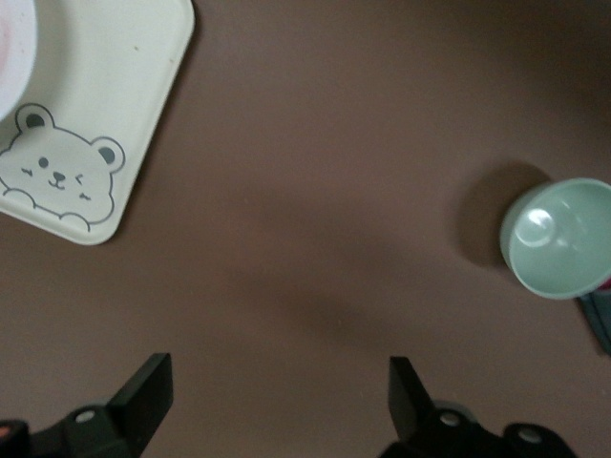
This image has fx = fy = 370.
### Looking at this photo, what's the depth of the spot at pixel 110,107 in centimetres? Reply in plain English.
Approximately 34.8 cm.

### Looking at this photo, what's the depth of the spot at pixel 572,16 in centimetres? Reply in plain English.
Approximately 35.2 cm.

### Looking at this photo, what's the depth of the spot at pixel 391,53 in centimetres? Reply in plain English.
Approximately 35.3 cm.

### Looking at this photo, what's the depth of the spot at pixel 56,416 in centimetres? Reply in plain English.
Approximately 43.7 cm.

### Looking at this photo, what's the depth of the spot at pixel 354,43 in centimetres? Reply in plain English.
Approximately 34.9 cm.

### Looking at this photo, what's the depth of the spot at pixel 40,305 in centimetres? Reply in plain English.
Approximately 40.0 cm.

